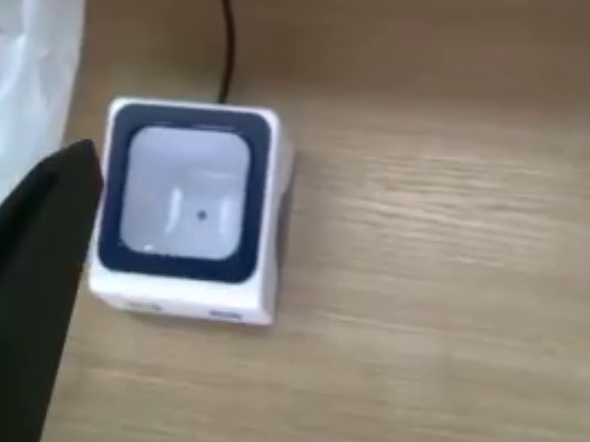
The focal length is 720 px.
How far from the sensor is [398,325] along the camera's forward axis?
1.368 feet

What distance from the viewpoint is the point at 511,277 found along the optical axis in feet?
1.37

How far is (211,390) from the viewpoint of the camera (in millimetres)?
419

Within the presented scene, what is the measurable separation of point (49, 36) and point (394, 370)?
10.32 inches

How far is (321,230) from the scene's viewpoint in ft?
1.42

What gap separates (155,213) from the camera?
38.2cm

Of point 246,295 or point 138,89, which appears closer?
point 246,295

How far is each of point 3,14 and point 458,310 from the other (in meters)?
0.30

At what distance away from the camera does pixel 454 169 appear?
43.5 centimetres

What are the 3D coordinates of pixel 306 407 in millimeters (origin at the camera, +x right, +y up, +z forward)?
(7, -105, 412)

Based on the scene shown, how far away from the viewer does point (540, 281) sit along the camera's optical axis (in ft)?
1.36

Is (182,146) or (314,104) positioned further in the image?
(314,104)

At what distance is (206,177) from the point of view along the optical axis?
1.252ft

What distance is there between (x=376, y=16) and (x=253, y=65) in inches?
3.38

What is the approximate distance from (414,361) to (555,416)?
8.3cm

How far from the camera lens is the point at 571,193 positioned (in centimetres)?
42.5

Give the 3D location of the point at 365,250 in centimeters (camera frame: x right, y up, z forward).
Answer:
(4.2, -1.7, 42.9)

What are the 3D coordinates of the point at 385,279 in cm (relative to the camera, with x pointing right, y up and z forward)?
(5.3, -3.4, 42.3)

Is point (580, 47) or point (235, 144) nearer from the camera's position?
point (235, 144)

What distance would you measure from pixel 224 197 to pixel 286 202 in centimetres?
6.0

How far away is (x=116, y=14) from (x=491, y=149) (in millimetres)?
259
